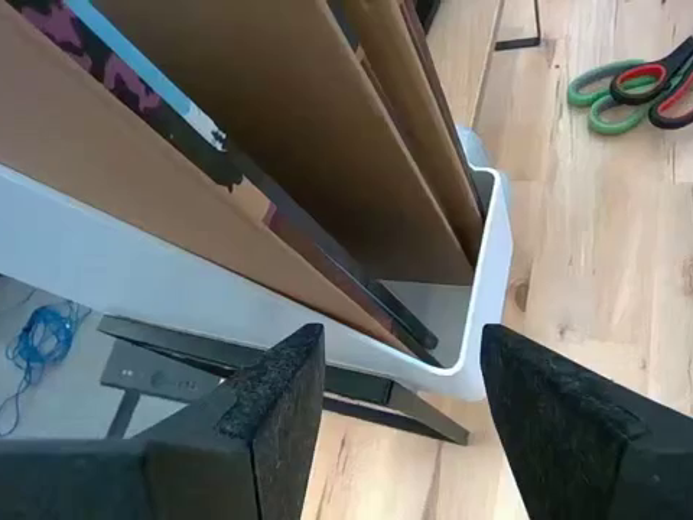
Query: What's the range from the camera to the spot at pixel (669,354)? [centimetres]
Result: 31.3 centimetres or so.
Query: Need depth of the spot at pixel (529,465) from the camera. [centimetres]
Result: I'd estimate 8.2 centimetres.
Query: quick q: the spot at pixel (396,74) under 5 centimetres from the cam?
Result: No.
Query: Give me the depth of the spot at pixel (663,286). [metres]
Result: About 0.333 metres.
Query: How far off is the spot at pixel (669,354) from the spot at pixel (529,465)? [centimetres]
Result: About 30.3 centimetres.
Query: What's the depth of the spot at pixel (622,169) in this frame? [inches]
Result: Depth: 15.1 inches.
